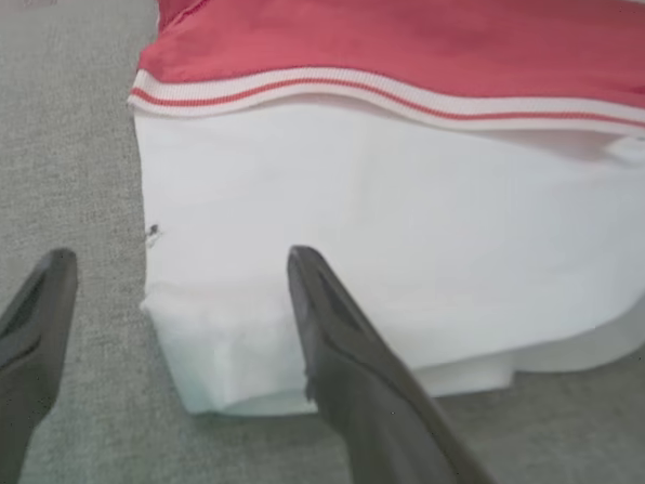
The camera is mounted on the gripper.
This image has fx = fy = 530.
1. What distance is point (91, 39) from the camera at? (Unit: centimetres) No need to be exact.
21 centimetres
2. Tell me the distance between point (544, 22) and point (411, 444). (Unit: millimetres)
174 millimetres
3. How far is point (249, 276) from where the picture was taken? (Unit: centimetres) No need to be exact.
13 centimetres
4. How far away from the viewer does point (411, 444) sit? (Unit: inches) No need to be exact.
3 inches
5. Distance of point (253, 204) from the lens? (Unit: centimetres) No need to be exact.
14 centimetres
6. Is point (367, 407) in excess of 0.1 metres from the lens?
no
